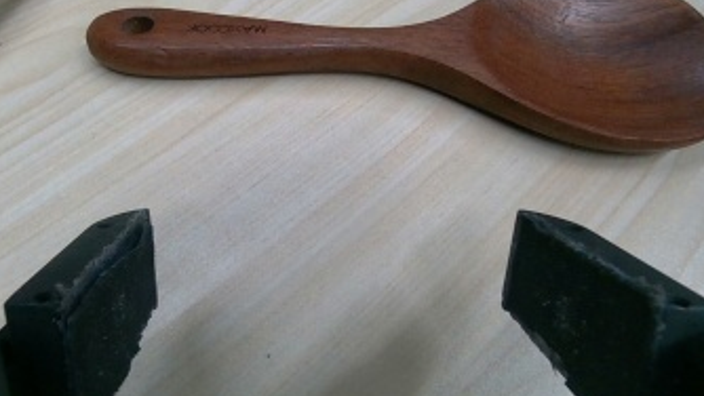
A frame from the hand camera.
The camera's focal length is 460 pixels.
The physical width of the brown handle comes out to 1.9 cm.
The overall length of the brown handle works out to 9.9 cm.
